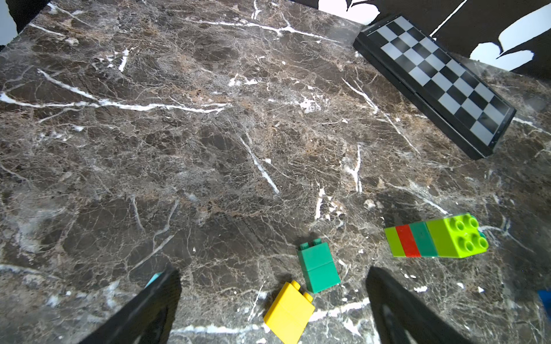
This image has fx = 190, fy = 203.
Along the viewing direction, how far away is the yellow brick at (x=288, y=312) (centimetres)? Depth: 17.9 cm.
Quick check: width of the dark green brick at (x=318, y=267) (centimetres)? Looks like 3.4 cm.
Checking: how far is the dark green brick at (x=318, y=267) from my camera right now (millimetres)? 199 mm.
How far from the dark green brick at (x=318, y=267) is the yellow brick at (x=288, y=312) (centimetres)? About 4.9 cm.
